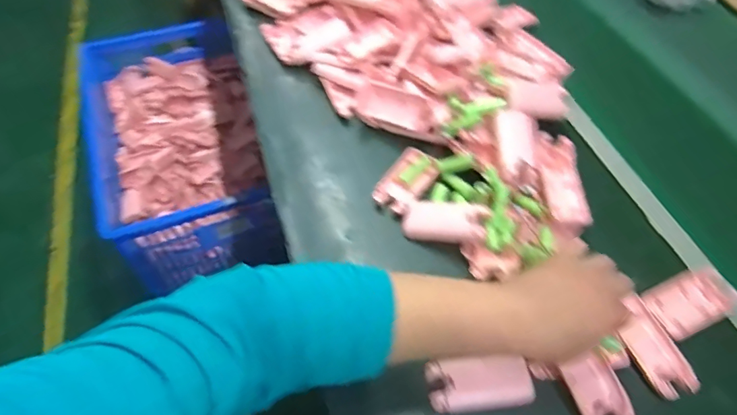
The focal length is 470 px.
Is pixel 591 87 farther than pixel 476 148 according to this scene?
Yes

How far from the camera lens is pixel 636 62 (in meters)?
0.907

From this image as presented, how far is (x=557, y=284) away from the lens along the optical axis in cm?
38.1

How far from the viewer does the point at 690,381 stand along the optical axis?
0.430 metres

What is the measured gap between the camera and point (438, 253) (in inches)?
20.65

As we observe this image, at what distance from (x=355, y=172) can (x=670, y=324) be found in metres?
0.374

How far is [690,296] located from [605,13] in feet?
2.137

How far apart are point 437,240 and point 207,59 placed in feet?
3.651

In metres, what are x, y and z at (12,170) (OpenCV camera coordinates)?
(-1.181, -0.124, 1.549)

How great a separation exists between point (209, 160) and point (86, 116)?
51.1 centimetres

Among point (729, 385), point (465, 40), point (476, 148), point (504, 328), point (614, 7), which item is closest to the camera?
point (504, 328)

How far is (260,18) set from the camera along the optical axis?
2.479 feet

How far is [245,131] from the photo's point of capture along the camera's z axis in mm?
1258

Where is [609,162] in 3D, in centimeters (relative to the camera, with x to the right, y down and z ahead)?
(29.3, -5.5, 56.9)

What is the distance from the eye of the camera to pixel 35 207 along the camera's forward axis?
59.06 inches

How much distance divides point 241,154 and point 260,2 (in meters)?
0.511

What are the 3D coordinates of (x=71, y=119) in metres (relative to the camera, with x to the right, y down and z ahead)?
(-1.002, -0.297, 1.577)

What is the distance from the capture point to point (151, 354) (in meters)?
0.274

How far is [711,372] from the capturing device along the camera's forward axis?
17.92 inches

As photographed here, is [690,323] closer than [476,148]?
Yes

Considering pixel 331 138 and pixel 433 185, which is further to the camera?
pixel 331 138

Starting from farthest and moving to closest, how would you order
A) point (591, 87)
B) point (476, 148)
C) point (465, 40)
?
1. point (591, 87)
2. point (465, 40)
3. point (476, 148)

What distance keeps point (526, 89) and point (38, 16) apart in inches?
89.24
